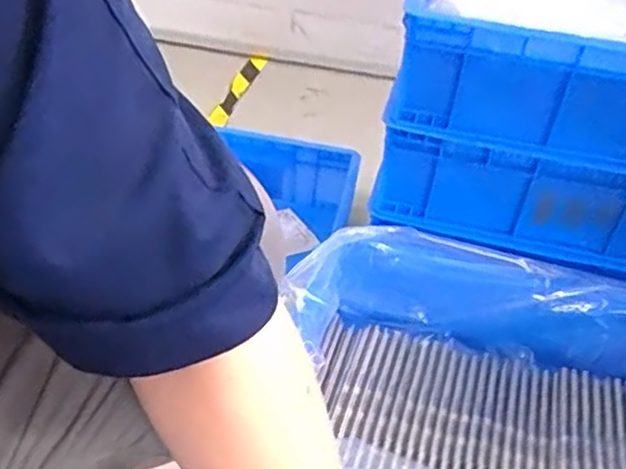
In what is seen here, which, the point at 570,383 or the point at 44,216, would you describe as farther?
the point at 570,383

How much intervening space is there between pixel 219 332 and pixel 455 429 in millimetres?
366

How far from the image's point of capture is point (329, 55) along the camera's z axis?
1660 millimetres

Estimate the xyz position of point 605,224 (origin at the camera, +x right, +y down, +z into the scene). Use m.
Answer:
(0.291, -0.007, 0.675)

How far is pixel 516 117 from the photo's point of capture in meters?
0.64

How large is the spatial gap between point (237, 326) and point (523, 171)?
471 mm

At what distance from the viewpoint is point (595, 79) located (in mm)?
609

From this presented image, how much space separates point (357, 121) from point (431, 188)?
1.03 meters

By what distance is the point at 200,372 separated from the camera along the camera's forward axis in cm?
28.0

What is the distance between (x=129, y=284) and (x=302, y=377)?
0.10m

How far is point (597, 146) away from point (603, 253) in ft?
0.37

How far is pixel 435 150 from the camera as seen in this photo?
0.68 metres

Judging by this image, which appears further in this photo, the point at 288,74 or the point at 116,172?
the point at 288,74

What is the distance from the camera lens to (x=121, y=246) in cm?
22.9

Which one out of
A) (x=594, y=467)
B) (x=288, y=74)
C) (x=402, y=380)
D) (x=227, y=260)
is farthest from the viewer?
(x=288, y=74)

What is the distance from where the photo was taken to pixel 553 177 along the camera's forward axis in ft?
2.17

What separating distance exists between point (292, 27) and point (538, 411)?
4.007 ft

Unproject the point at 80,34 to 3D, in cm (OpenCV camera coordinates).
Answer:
(-6.6, -5.5, 19.8)

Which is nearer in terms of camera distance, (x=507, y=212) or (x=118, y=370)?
(x=118, y=370)

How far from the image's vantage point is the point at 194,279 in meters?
0.25

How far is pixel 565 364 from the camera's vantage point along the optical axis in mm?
660

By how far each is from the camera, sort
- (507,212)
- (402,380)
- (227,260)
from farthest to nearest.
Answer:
(507,212) > (402,380) > (227,260)

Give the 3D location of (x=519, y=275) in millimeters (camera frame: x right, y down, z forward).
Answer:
(202, 42, 656)
